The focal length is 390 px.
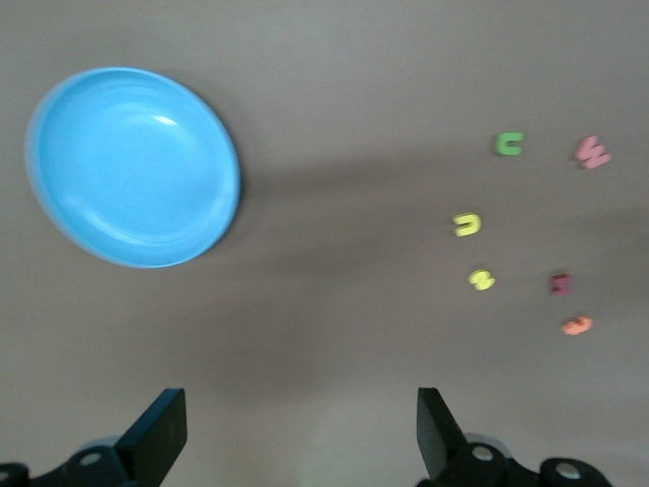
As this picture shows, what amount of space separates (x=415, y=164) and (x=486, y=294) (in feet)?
0.610

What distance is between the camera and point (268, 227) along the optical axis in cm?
43.4

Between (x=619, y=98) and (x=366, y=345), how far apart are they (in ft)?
1.267

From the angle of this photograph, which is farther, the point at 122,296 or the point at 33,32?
the point at 122,296

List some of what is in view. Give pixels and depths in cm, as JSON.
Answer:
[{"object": "blue plate", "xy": [131, 167], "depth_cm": 39.8}]

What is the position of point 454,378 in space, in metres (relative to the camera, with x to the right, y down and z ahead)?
(0.168, 0.173, 0.518)

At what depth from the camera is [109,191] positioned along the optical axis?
1.327 ft

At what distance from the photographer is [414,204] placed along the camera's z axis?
1.425 ft

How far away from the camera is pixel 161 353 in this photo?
1.582ft

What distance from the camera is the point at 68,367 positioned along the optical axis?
48.3cm

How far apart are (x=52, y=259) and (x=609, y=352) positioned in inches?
27.51

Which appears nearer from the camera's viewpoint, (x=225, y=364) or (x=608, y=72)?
(x=608, y=72)

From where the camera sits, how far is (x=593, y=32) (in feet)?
1.253

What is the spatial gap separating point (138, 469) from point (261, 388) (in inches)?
16.19

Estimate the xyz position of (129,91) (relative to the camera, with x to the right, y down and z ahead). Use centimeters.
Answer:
(-18.8, -14.8, 36.9)

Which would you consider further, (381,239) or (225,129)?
(381,239)

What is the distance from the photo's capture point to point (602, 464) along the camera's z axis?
0.589m

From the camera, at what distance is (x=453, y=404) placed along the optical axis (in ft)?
1.749
